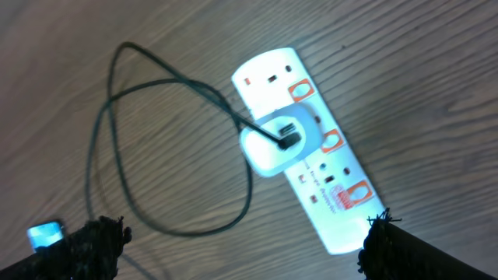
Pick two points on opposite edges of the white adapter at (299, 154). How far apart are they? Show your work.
Physical size ≈ 20.6 cm
Edge pixels: (247, 62), (354, 249)
Size in the image = √((354 - 247)² + (249 - 62)²) = 215 px
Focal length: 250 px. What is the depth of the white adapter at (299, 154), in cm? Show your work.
Distance = focal length × physical size / size in the image = 250 × 20.6 / 215 = 24.0 cm
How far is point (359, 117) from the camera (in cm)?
24.5
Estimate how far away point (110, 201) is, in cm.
35.9
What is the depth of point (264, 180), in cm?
28.4
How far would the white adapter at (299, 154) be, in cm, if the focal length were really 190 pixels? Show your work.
Distance = focal length × physical size / size in the image = 190 × 20.6 / 215 = 18.2 cm
